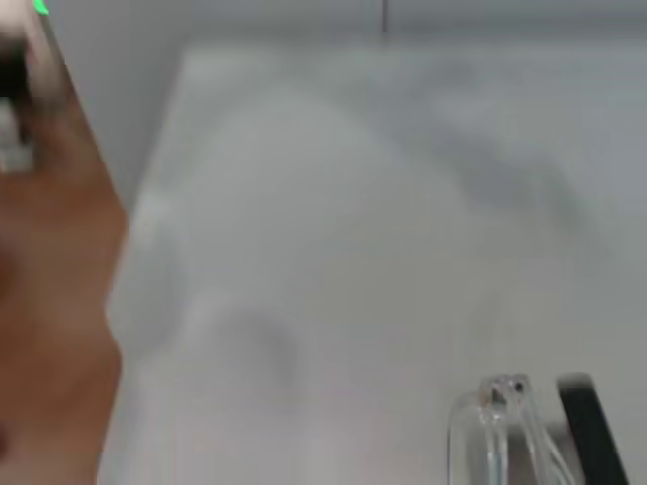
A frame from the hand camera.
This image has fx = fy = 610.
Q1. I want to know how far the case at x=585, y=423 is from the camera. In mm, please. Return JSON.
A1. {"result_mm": 293}

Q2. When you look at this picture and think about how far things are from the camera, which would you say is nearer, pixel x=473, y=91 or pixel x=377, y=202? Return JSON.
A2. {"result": "pixel x=377, y=202"}

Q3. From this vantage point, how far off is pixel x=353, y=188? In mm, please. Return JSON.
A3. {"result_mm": 541}

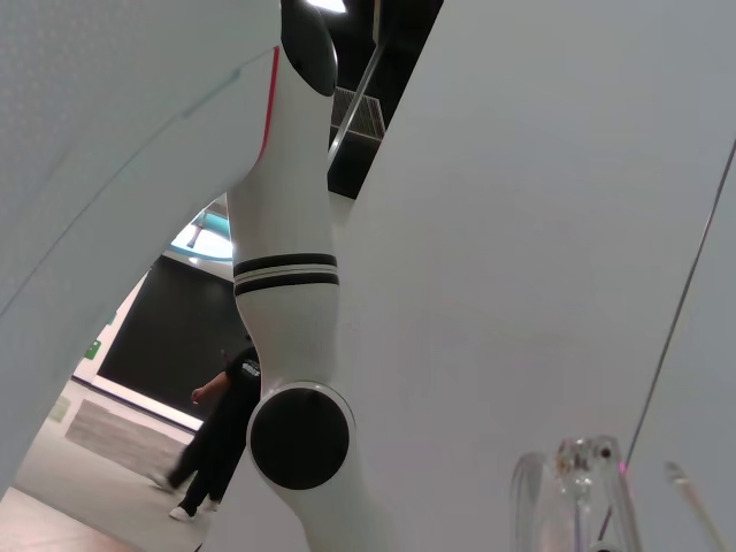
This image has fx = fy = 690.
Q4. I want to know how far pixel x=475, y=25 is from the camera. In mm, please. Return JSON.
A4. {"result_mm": 848}

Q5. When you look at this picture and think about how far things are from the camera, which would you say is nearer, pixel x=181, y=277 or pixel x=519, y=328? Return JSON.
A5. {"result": "pixel x=519, y=328"}

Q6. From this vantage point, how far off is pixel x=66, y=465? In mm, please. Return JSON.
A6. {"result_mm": 3309}

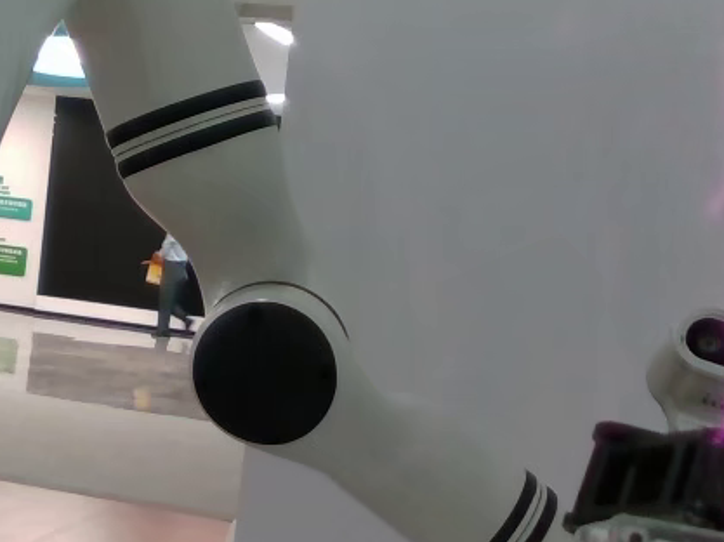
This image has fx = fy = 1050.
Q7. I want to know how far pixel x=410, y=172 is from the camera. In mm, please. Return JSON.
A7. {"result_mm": 740}

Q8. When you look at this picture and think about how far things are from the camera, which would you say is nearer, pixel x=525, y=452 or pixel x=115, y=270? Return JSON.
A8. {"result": "pixel x=525, y=452"}

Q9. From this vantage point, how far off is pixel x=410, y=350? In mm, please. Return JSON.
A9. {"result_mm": 741}

